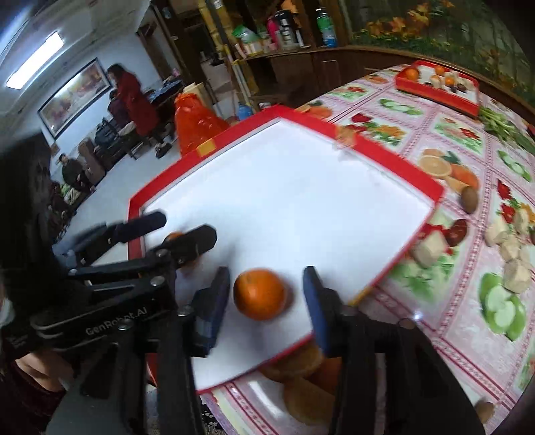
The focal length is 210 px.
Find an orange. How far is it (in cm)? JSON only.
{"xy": [260, 295], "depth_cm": 10.4}
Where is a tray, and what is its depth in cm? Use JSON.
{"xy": [288, 203], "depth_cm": 19.0}
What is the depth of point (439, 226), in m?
0.135
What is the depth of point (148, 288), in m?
0.080
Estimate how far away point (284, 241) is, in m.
0.166
